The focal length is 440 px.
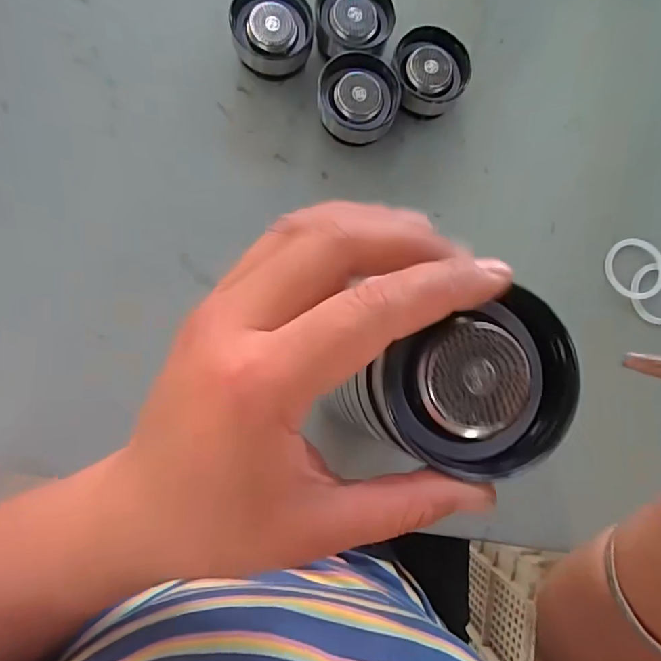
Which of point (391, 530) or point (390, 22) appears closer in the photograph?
point (391, 530)

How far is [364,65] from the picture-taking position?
37.4 centimetres

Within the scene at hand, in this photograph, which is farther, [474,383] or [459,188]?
[459,188]

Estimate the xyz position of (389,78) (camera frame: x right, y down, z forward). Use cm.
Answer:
(5.0, -21.2, 37.8)

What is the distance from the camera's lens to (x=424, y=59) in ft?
1.275

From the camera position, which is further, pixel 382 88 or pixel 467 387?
pixel 382 88

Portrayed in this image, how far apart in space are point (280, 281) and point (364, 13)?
1.194 feet

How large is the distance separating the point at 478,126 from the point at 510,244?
0.115 meters

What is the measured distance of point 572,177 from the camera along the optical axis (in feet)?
1.350

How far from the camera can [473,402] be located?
14.9 centimetres

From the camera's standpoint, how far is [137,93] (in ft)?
1.248

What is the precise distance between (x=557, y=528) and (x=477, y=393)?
287mm

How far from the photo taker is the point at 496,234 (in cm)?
40.8

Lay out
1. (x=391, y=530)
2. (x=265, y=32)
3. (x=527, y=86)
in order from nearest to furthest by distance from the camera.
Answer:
1. (x=391, y=530)
2. (x=265, y=32)
3. (x=527, y=86)

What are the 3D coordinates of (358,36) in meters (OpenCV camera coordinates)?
(0.025, -0.255, 0.391)

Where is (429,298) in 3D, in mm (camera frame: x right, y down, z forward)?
(29, -9, 127)

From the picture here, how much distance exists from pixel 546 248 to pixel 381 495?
359 mm

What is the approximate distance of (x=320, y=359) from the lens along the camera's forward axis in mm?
119

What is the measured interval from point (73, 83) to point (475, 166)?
13.87 inches

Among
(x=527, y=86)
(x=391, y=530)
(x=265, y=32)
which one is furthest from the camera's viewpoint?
(x=527, y=86)

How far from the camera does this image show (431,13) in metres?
0.428

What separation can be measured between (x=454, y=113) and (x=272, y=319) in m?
0.371

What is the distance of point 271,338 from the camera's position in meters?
0.124
